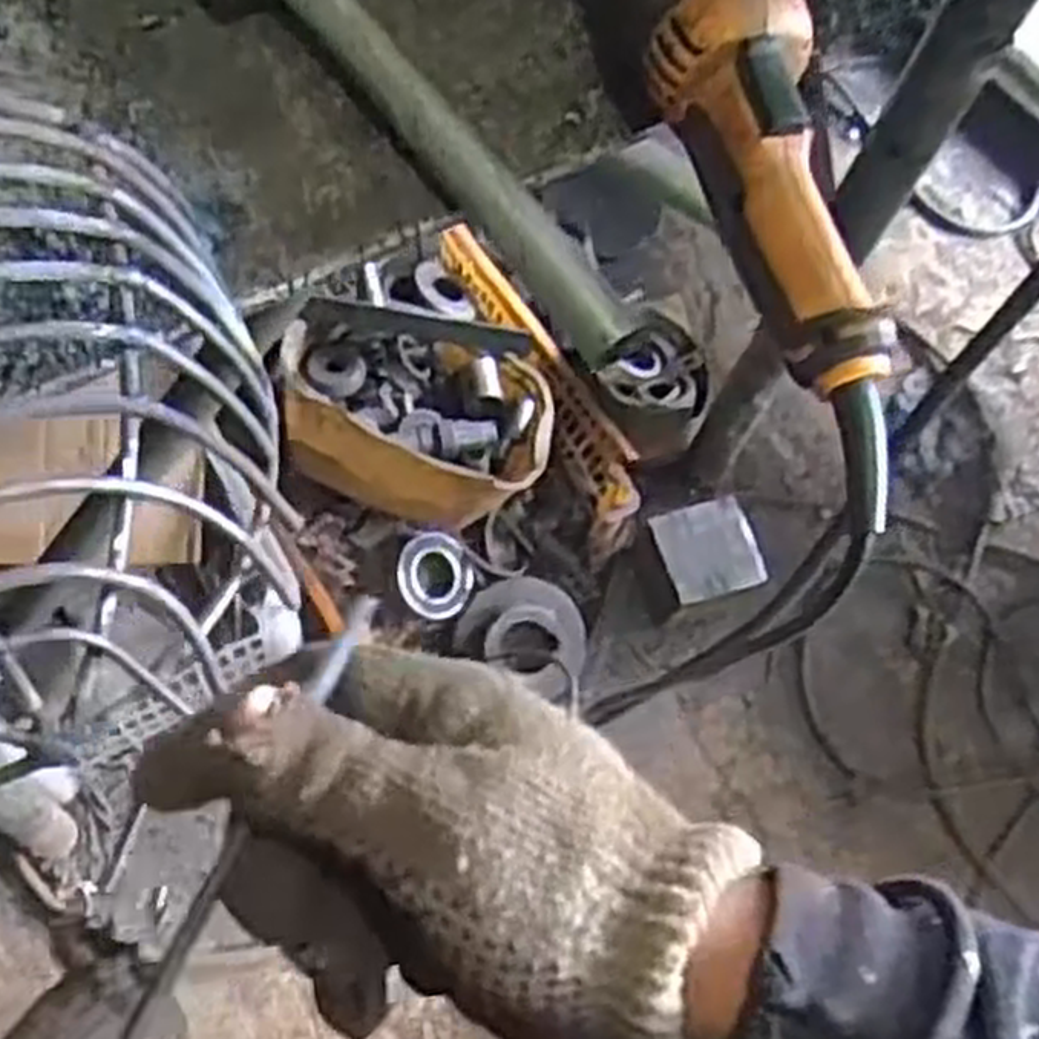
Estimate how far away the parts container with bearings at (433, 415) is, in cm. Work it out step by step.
Edge pixels: (282, 415), (554, 415)
True span ≈ 27.3 cm
Span in the image = 554 - 282 = 272 px
Focal length ≈ 1230 px
Distance = focal length * true span / span in the image = 1230 * 27.3 / 272 = 123.5 cm
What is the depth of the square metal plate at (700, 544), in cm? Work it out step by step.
Edge pixels: (662, 564), (754, 533)
True span ≈ 10.2 cm
Span in the image = sqrt((754 - 662)^2 + (564 - 533)^2) = 97 px
Distance = focal length * true span / span in the image = 1230 * 10.2 / 97 = 129.3 cm
